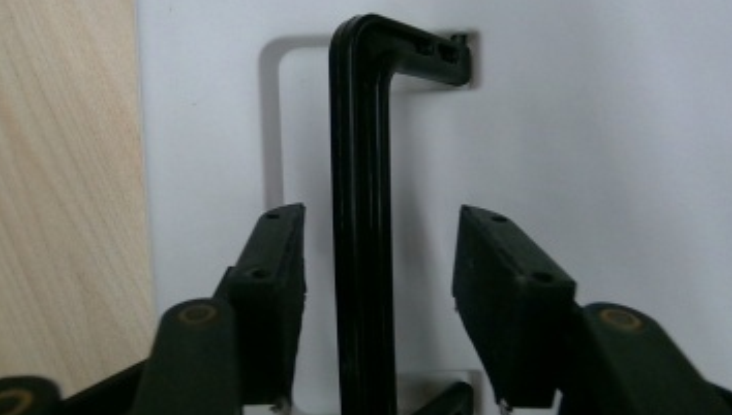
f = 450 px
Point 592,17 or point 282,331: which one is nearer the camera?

point 282,331

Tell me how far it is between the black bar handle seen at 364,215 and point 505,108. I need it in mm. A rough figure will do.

66

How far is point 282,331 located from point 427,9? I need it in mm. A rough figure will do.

92

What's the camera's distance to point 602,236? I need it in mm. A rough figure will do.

129

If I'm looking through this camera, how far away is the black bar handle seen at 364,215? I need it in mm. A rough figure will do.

77

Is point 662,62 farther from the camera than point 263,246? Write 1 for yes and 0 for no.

1

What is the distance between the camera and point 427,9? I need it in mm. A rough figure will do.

120

